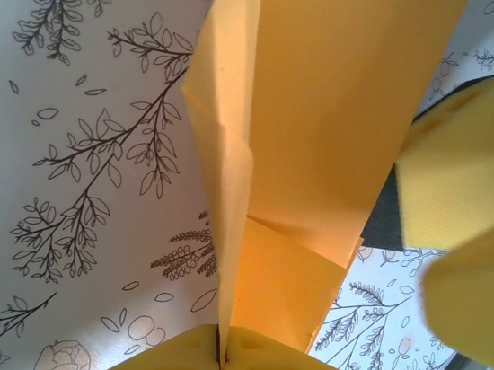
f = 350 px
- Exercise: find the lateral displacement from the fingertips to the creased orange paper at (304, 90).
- Probably 0.026 m right.
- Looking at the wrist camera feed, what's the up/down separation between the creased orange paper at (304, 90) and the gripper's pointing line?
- That's 0.060 m up, gripper frame.
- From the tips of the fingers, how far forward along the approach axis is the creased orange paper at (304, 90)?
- Roughly 0.046 m.
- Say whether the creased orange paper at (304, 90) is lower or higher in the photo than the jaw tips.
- In the photo, the creased orange paper at (304, 90) appears higher than the jaw tips.
